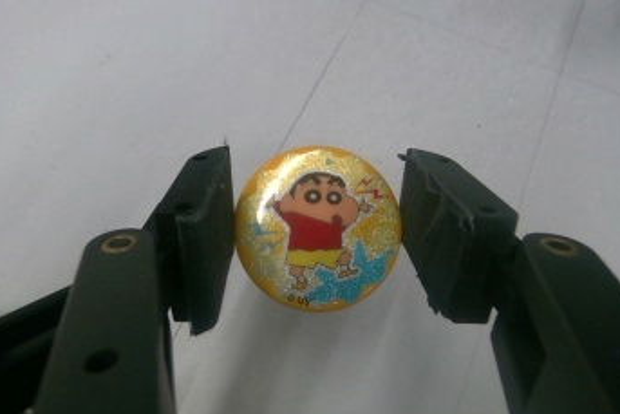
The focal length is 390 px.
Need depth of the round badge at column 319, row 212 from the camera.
9.3 centimetres.

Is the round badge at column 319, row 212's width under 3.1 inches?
yes

